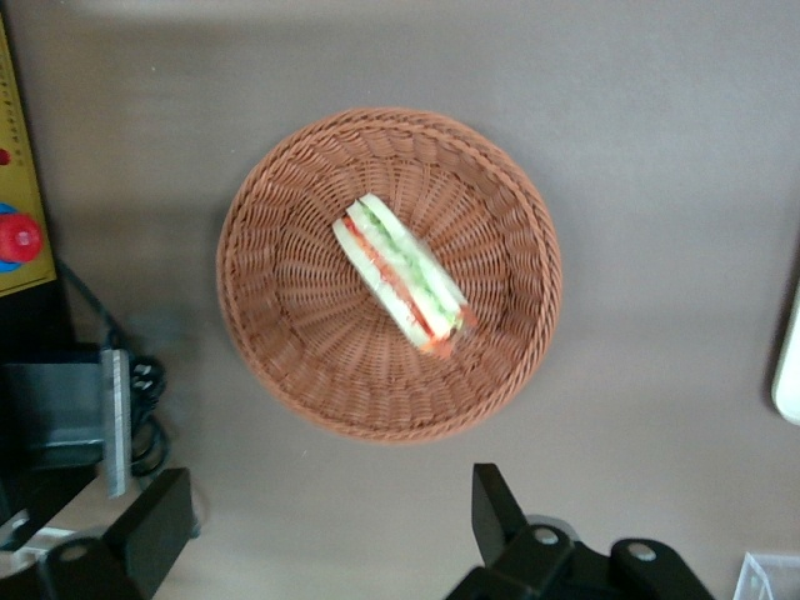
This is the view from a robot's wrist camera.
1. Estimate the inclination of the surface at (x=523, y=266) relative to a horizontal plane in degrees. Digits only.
66
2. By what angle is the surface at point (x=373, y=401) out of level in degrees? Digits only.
54
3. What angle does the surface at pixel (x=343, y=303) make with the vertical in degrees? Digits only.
88
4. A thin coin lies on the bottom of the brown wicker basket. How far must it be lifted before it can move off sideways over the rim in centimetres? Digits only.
4.4
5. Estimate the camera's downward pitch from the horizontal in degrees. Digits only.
73
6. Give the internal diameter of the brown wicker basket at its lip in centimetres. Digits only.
27.4
